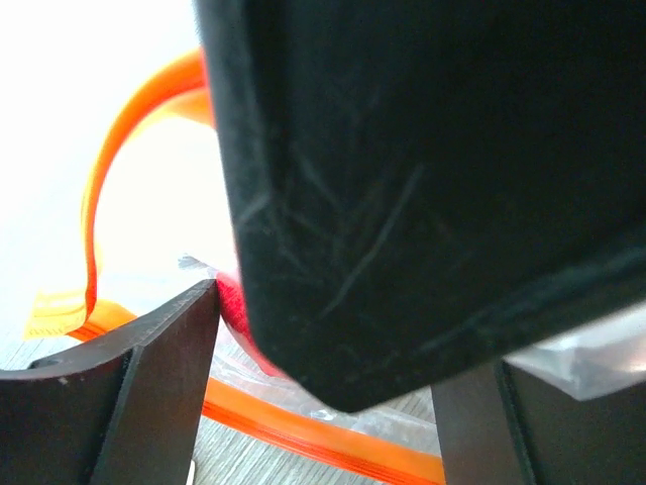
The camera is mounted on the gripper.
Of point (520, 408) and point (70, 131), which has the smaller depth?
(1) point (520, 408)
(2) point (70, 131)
(1) point (520, 408)
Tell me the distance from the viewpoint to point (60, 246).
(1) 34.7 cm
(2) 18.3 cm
(1) 34.7 cm
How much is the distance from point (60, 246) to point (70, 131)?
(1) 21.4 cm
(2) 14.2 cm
(2) 14.2 cm
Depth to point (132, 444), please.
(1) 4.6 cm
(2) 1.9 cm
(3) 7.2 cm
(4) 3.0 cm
(3) 7.2 cm
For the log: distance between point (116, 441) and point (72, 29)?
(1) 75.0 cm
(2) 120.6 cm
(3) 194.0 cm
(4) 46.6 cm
(4) 46.6 cm
